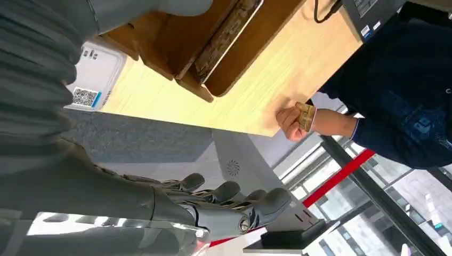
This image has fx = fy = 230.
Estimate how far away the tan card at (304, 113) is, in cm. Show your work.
Actual span ≈ 5.9 cm
Edge pixels: (300, 127), (307, 104)
Apparent span = √((307 − 300)² + (127 − 104)²) = 24 px
Distance = focal length × actual span / apparent span = 230 × 5.9 / 24 = 56.5 cm
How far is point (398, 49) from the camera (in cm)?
65.1
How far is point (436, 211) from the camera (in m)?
2.876
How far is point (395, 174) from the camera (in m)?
3.288
